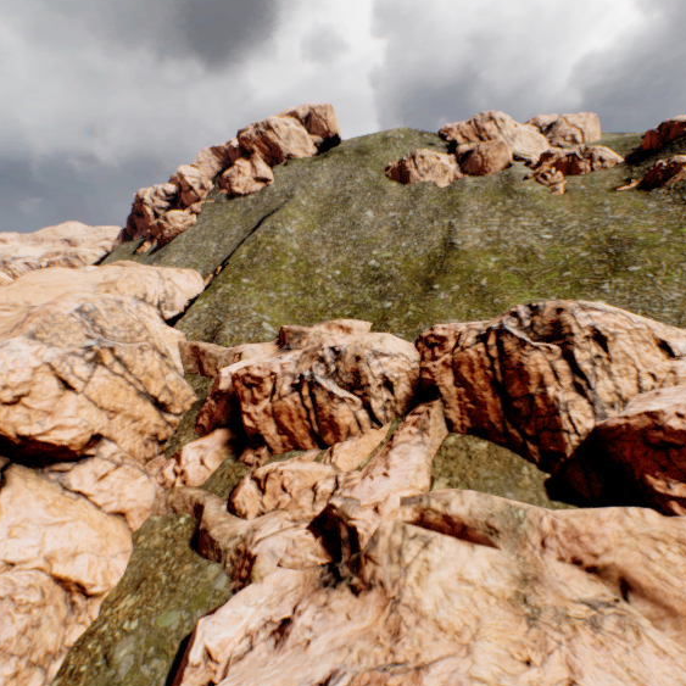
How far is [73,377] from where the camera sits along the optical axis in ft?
109

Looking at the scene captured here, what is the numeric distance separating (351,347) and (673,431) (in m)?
22.4

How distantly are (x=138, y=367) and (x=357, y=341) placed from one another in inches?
852

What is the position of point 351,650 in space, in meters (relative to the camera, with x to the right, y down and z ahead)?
(0.38, 13.00, 15.87)

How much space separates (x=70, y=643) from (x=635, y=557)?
32.5 metres

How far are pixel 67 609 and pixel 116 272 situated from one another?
44.0m

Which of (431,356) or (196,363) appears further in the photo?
(196,363)

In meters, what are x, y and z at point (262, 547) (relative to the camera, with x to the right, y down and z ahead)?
(-5.04, 12.93, 24.08)

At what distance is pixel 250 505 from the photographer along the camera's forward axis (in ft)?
94.1

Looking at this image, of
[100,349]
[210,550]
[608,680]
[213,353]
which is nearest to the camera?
[608,680]

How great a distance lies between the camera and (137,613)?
2435 cm

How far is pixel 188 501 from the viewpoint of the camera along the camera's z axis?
31.6m

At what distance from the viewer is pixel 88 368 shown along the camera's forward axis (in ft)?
112

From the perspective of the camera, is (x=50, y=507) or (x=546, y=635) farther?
(x=50, y=507)

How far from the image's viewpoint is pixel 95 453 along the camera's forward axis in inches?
1291

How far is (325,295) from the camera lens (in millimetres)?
58678

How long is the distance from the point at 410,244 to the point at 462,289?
1812 centimetres

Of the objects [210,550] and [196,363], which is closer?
[210,550]

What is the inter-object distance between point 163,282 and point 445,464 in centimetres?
5060

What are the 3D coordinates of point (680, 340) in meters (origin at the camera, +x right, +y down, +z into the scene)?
(24.50, -0.14, 27.78)

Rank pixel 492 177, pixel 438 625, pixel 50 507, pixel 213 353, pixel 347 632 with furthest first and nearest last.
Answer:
pixel 492 177 → pixel 213 353 → pixel 50 507 → pixel 347 632 → pixel 438 625

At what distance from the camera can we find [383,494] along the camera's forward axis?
2393cm

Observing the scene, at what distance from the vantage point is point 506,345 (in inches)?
1140
